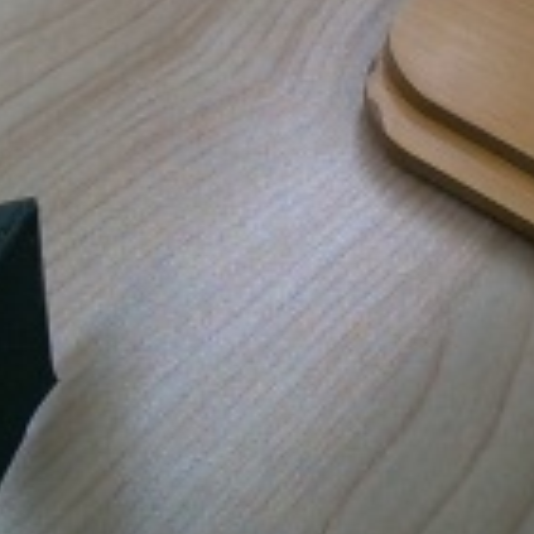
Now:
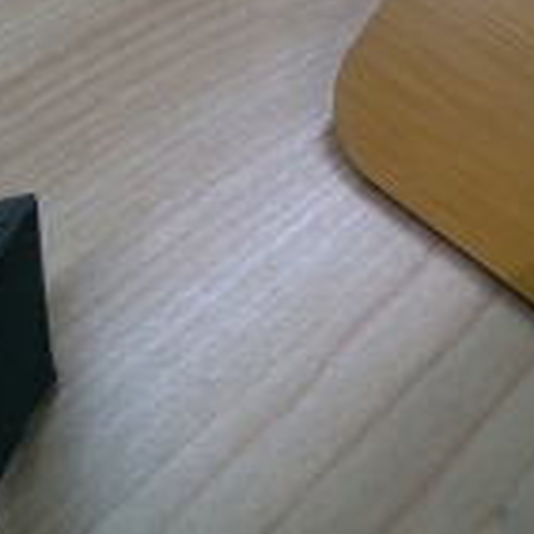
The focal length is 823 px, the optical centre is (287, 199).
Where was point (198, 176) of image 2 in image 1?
[189, 334]
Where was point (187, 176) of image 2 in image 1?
[178, 335]
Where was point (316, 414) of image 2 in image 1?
out of view
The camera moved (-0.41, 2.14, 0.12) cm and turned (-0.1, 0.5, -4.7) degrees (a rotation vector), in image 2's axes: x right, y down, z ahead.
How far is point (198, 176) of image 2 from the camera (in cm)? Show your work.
In image 1: (189, 334)
Lens distortion: small
With the camera's turn undone = (189, 334) rotated by (0.1, -0.5, 4.7) degrees = (171, 324)
Disparity in y = 324 - 176 = 148 px
Pixels from centre = 324 - 199 = 125 px
Depth = (focal length × move down - pixels from centre × move ahead) / disparity = (823 × 2.14 - 125 × 0.12) / 148 = (1761.22 - 15) / 148 = 1746.22 / 148 = 11.8 cm
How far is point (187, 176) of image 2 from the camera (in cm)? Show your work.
In image 1: (178, 335)
Lens distortion: small
With the camera's turn undone = (178, 335) rotated by (0.1, -0.5, 4.7) degrees = (160, 324)
Disparity in y = 324 - 176 = 148 px
Pixels from centre = 324 - 199 = 125 px
Depth = (focal length × move down - pixels from centre × move ahead) / disparity = (823 × 2.14 - 125 × 0.12) / 148 = (1761.22 - 15) / 148 = 1746.22 / 148 = 11.8 cm
